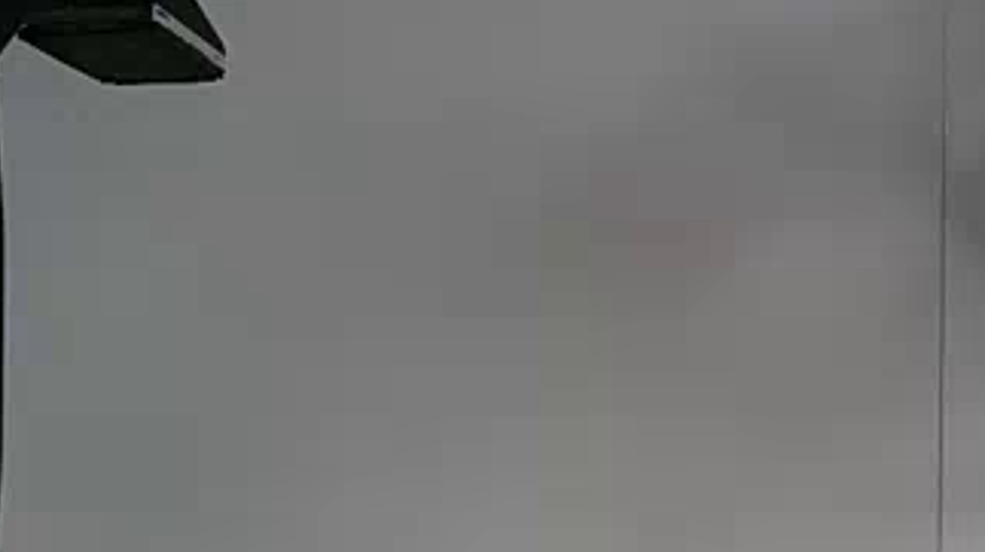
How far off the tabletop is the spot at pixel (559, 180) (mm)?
Its height is 0 mm.
